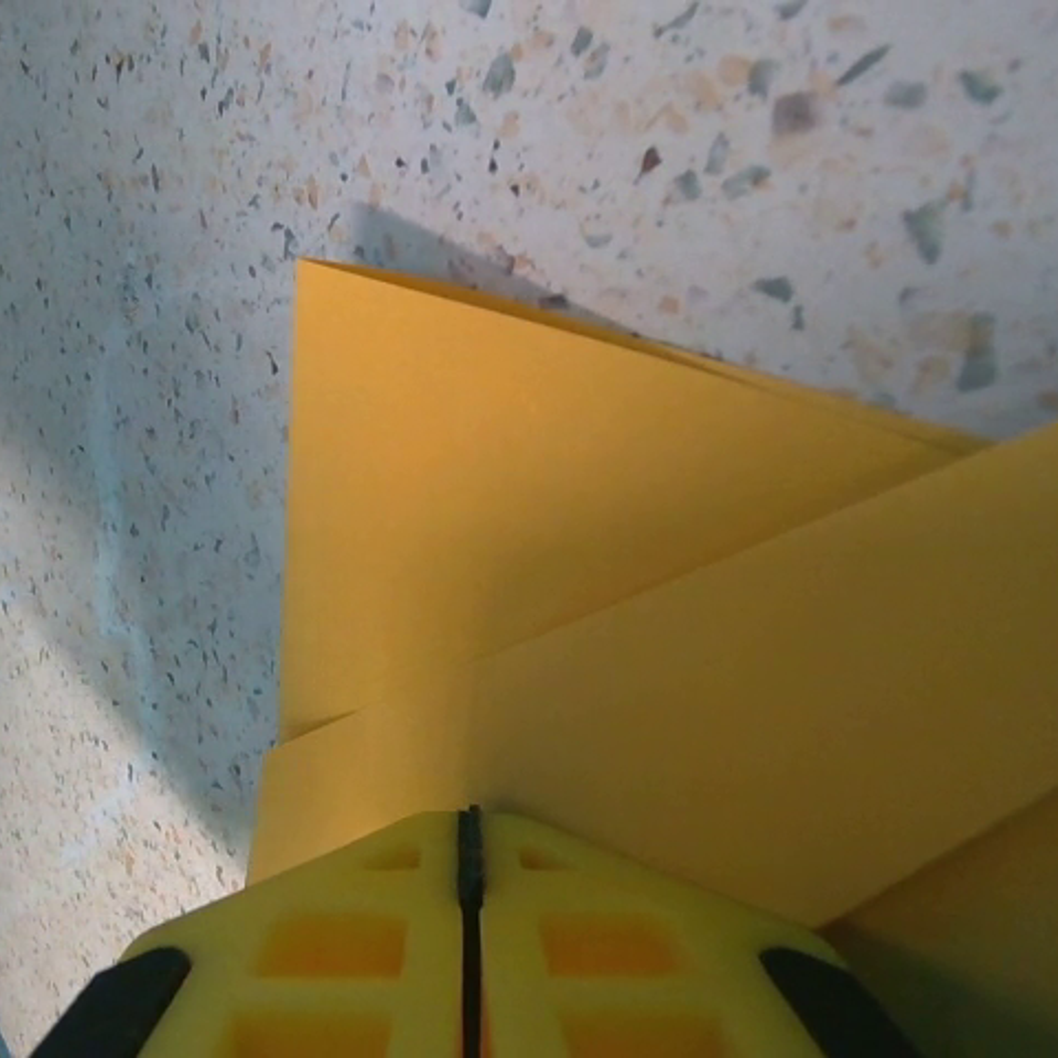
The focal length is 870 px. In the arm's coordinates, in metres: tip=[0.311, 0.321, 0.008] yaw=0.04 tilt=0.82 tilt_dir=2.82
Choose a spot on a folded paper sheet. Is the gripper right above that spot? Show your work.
Folded paper sheet: pixel (479, 530)
Spot straight below the gripper: (495, 845)
Gap right in the picture ≈ 0.002 m
Gap up in the picture ≈ 0.037 m
Picture right, in the arm's axes = (cos(yaw), sin(yaw)) = (cos(0.04), sin(0.04)) = (0.999, 0.040)
Picture up, in the arm's axes = (-sin(yaw), cos(yaw)) = (-0.040, 0.999)
Move = gap right * picture right + gap up * picture up = 0.002 * (0.999, 0.040) + 0.037 * (-0.040, 0.999) = (0.001, 0.037) m
Target = tip + move = (0.311, 0.321) + (0.001, 0.037) = (0.312, 0.358) m
Length of the move = sqrt(0.001^2 + 0.037^2) = 0.037 m
Lined up (within 0.02 m)? 0.037 >= 0.02, so no
